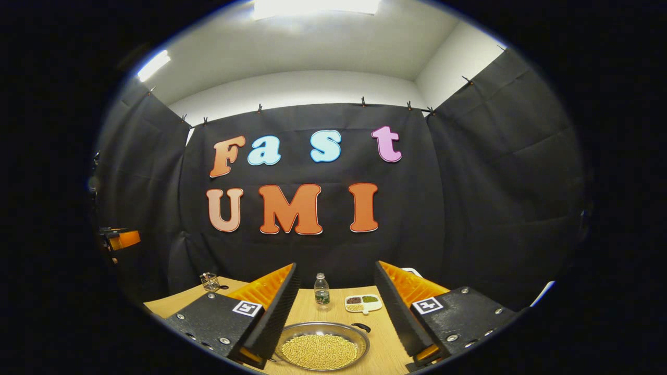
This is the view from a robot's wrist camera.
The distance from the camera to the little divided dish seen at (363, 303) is 57.2 cm.
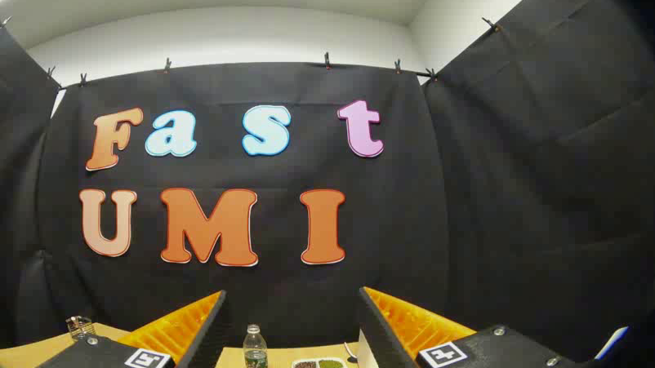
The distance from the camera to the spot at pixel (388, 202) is 106.8 cm.
